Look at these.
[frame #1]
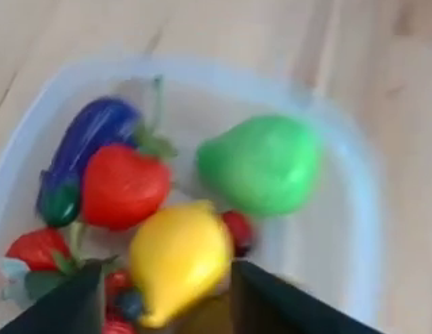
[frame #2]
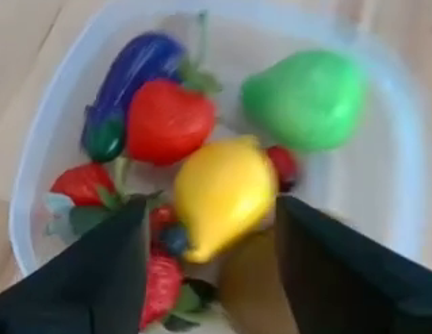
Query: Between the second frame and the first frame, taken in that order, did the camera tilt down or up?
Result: Up.
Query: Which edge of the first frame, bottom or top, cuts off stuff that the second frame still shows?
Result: Bottom.
